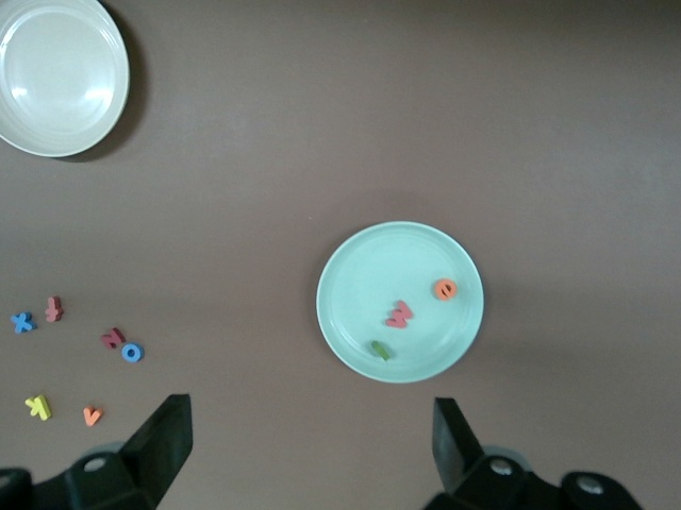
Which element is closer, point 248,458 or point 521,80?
point 521,80

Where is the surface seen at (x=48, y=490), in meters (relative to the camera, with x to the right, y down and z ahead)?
(-0.075, 0.059, 0.103)

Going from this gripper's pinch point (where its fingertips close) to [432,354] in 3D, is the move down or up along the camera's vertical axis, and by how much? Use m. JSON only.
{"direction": "down", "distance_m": 0.063}

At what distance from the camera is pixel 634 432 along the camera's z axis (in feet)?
1.716

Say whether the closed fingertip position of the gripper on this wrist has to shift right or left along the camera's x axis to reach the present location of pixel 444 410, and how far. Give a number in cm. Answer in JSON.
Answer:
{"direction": "right", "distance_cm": 4.4}

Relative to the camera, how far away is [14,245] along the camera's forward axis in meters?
0.538

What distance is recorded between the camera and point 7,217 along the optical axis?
0.532 m

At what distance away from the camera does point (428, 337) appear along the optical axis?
20.38 inches

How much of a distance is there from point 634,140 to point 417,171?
251 millimetres

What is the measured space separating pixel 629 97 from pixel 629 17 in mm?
85

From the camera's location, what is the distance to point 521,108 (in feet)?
1.555

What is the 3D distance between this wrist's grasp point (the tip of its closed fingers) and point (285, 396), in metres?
0.410

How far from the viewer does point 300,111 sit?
0.490 metres

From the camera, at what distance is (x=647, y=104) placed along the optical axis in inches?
18.30

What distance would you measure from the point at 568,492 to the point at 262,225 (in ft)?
1.496

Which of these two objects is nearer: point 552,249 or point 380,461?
point 552,249

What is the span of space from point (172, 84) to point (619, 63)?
519 mm

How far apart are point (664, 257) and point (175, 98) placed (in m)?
0.621

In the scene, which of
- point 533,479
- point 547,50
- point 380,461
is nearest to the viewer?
point 533,479

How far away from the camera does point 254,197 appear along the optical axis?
20.04 inches

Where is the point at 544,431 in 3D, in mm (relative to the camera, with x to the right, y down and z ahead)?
(262, 228, 531)

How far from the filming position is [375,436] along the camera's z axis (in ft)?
1.797

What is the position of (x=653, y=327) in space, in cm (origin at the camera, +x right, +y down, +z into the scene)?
(38.3, 8.8, 50.2)

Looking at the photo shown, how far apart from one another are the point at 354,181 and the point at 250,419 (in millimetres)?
347

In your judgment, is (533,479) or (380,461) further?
(380,461)

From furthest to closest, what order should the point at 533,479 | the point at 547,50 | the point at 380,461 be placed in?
the point at 380,461, the point at 547,50, the point at 533,479

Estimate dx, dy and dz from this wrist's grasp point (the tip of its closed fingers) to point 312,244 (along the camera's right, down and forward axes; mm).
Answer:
(-28, -74, 350)
